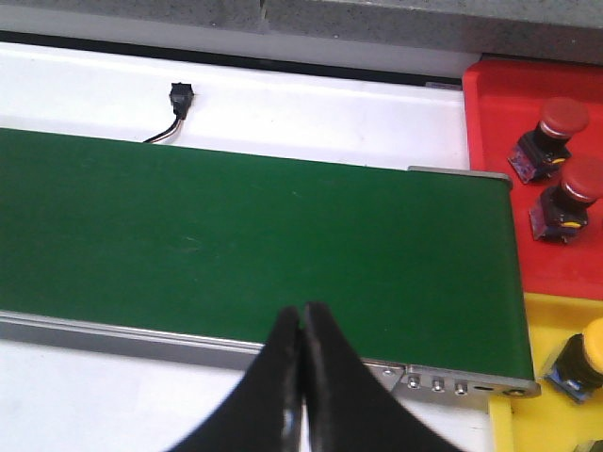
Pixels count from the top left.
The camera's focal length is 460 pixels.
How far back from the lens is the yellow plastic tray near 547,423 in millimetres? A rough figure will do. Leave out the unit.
325

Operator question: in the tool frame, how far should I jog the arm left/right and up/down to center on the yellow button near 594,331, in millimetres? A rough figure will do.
176 to the right, then 96 down

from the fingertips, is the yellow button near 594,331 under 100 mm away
No

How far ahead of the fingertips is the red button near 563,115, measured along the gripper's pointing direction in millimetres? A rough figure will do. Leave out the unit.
282

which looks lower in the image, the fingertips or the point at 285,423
The point at 285,423

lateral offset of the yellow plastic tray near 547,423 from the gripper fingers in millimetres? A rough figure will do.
169 to the right

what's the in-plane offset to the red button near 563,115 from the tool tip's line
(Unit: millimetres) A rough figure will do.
207 to the right, then 14 up

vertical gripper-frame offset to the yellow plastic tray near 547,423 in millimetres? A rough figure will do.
179 down

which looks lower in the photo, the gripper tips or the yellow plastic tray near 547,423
The yellow plastic tray near 547,423

